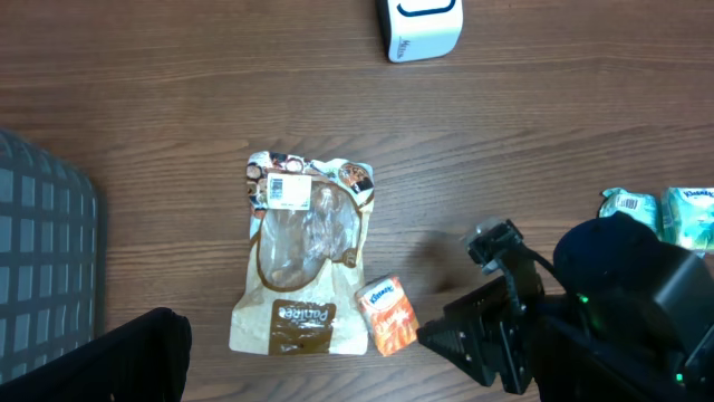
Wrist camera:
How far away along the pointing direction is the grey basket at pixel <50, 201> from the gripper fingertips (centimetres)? 21.1 centimetres.
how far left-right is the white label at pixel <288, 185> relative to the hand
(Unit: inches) Left 3.2 inches.
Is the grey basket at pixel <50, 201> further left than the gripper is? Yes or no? Yes.
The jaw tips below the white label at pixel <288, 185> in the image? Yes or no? Yes.
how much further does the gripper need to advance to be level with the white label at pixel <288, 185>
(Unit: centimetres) 30.5 centimetres.
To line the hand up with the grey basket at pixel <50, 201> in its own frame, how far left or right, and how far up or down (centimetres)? Left 27.1 centimetres / down 6.6 centimetres.
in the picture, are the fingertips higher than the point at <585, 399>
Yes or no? Yes.
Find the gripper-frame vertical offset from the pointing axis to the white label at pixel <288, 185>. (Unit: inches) Down 3.6 inches.
